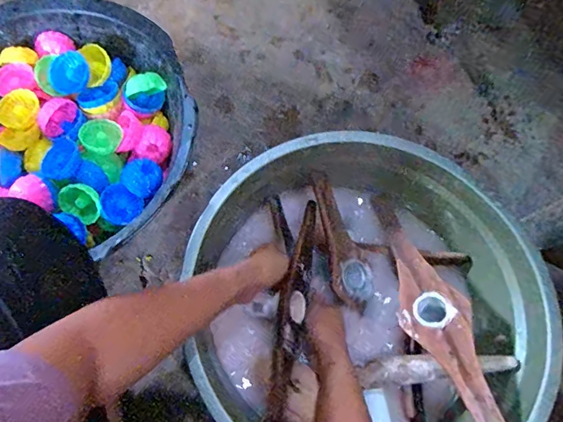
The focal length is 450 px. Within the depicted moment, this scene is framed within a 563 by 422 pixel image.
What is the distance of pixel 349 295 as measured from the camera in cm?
61.7

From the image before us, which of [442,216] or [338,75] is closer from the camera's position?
[442,216]

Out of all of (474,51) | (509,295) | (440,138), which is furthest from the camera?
(474,51)

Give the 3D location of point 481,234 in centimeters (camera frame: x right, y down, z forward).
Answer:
(24.5, 2.8, 62.0)

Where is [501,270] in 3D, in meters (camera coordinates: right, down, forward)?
(0.263, 0.073, 0.610)

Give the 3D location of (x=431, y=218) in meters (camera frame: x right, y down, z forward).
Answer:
(0.200, 0.009, 0.666)

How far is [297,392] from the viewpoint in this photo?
22.00 inches

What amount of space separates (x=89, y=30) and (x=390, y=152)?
0.47 m

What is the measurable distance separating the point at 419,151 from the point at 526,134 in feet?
1.09

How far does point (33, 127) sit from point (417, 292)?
0.56m

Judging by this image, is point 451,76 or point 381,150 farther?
point 451,76

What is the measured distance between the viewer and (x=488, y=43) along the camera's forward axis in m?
0.92

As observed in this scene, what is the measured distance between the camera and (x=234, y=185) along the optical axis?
22.15 inches

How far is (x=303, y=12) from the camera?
86.8cm

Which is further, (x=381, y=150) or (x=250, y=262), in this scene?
(x=381, y=150)

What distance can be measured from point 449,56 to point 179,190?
55.7 cm

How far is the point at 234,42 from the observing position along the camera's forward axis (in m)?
0.83

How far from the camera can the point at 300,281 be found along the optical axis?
60.4 centimetres

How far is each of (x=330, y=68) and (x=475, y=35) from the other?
0.30 meters

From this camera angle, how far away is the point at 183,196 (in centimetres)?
72.4

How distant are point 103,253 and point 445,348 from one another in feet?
1.35

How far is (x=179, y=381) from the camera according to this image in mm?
661

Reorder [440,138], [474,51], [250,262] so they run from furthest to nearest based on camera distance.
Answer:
[474,51], [440,138], [250,262]
